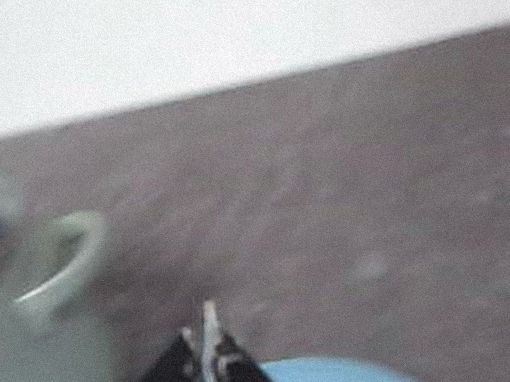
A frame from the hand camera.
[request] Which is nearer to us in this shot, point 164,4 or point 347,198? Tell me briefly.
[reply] Of point 164,4 and point 347,198, the shallower in depth is point 347,198.
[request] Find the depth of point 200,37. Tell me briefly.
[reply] The estimated depth of point 200,37 from the camera is 86.0 cm.
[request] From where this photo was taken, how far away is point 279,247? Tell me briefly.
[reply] From where the picture was taken, point 279,247 is about 58.5 cm away.
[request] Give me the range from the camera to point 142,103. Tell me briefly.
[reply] Along the camera's viewing axis, point 142,103 is 92.1 cm out.
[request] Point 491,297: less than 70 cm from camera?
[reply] yes
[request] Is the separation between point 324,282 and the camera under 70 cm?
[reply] yes
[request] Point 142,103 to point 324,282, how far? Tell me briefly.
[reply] Straight-line distance, point 142,103 to point 324,282: 44.6 cm.
